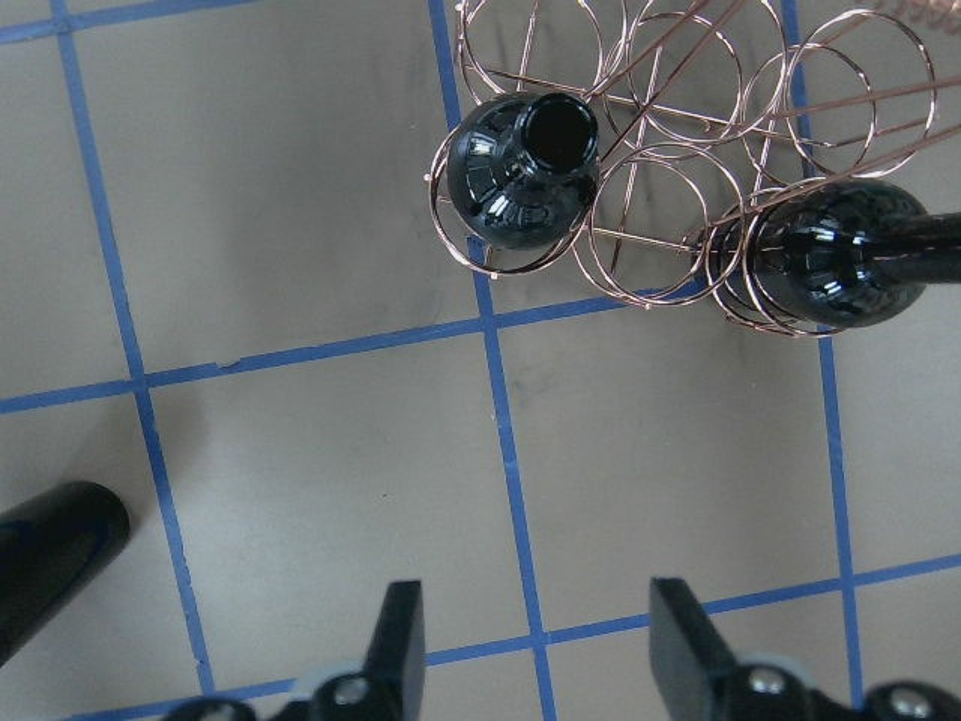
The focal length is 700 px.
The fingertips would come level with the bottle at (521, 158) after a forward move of 8.3 centimeters.
